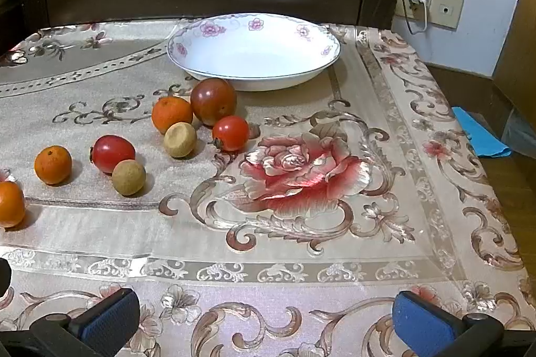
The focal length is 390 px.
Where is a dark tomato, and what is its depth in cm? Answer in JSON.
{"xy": [212, 102], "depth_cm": 31.7}
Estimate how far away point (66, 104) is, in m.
0.358
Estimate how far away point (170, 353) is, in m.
0.194
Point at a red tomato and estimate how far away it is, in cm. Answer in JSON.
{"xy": [113, 154], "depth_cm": 27.7}
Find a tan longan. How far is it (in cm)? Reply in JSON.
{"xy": [129, 176], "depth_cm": 26.6}
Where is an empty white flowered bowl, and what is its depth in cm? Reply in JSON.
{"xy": [252, 50], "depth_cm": 43.5}
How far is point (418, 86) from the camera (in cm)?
40.7
